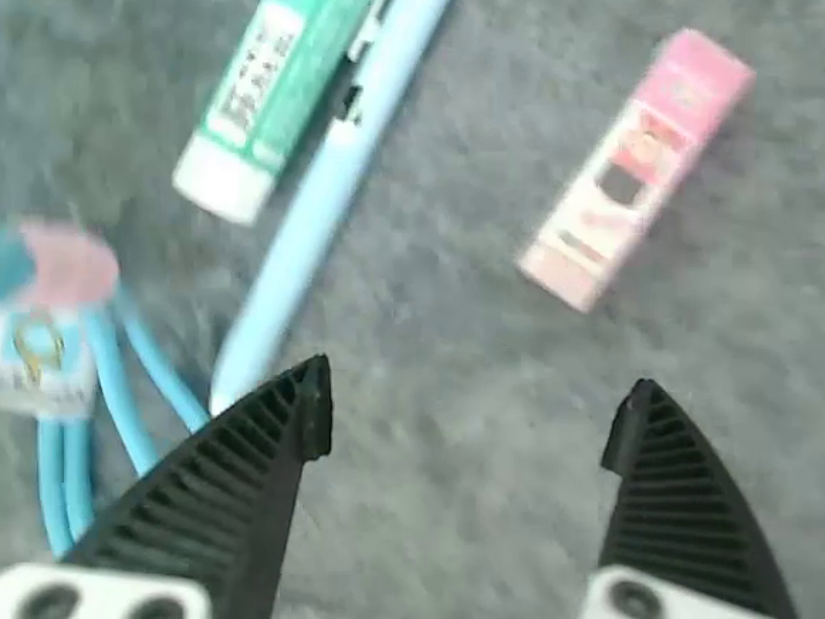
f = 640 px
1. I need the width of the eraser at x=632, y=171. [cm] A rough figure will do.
2 centimeters
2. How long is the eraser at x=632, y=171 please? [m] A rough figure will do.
0.06 meters
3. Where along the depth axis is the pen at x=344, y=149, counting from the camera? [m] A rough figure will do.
0.15 meters
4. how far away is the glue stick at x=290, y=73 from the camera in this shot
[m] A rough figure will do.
0.14 meters
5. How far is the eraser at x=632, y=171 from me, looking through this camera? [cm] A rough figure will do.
14 centimeters
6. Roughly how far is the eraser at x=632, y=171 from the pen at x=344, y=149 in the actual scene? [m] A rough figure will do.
0.06 meters
